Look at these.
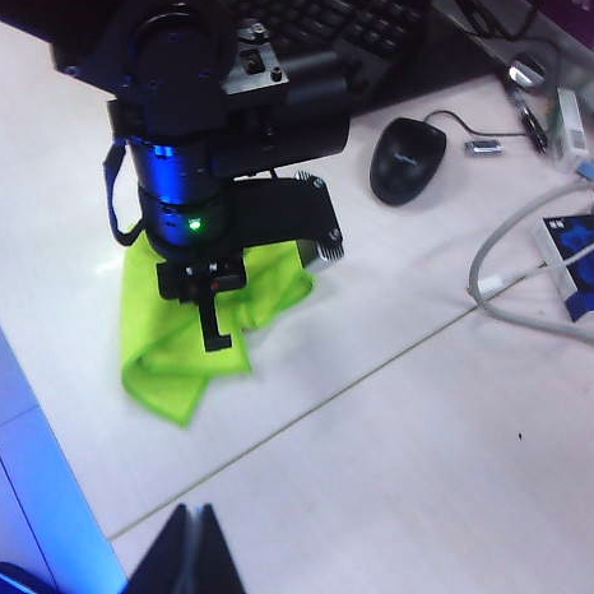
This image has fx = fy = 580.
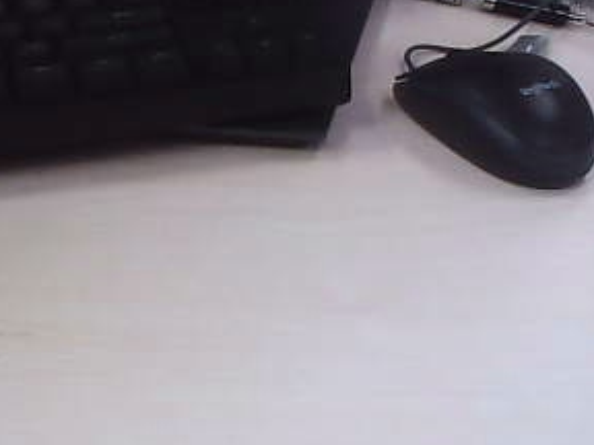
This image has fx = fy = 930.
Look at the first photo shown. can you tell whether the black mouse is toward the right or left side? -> Right.
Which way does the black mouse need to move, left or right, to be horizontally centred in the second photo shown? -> Left.
